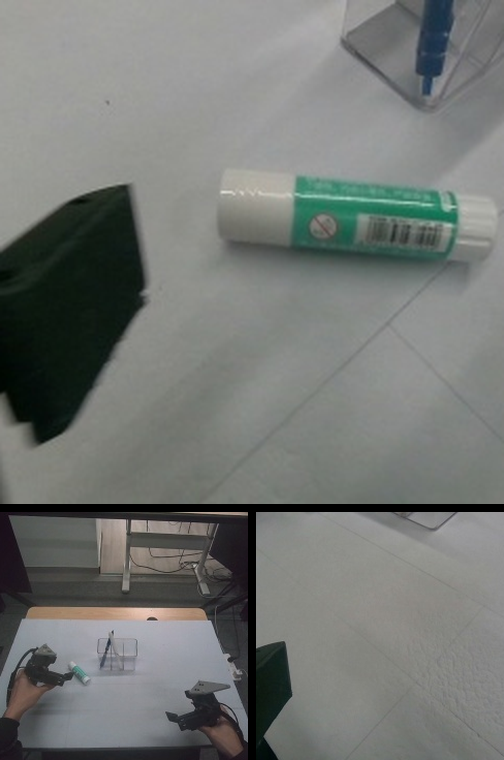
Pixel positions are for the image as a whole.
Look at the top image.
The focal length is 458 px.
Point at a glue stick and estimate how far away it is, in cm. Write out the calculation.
Position in the image: (358, 215)
Endpoints: (220, 203), (497, 231)
Apparent size = √((497 - 220)² + (231 - 203)²) = 278 px
True size ≈ 9.5 cm
Depth = focal length × true size / apparent size = 458 × 9.5 / 278 = 15.7 cm
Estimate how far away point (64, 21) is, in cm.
20.9
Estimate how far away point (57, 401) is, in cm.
6.9
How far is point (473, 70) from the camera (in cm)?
21.7
